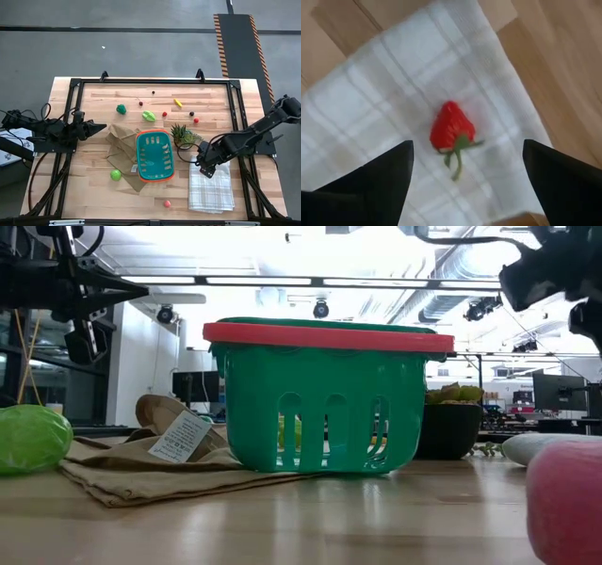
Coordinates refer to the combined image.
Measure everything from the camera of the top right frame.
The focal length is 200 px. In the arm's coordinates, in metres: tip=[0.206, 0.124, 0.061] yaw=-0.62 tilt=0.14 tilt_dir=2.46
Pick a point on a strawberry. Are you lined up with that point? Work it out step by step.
Strawberry: at (450, 130)
Going straight down, the gripper lands at: (473, 121)
Error right in the image ≈ -0.015 m
Error up in the image ≈ -0.002 m
Image right, in the arm's axes = (cos(yaw), sin(yaw)) = (cos(-0.62), sin(-0.62)) = (0.814, -0.581)
Image up, in the arm's axes = (-sin(yaw), cos(yaw)) = (0.581, 0.814)
Move = error right * image right + error up * image up = -0.015 * (0.814, -0.581) + (-0.002) * (0.581, 0.814) = (-0.013, 0.007) m
Goal = tip + move = (0.206, 0.124) + (-0.013, 0.007) = (0.193, 0.131) m
Length of the move = sqrt((-0.013)^2 + 0.007^2) = 0.015 m
Lined up (within 0.02 m)? 0.015 < 0.02, so yes
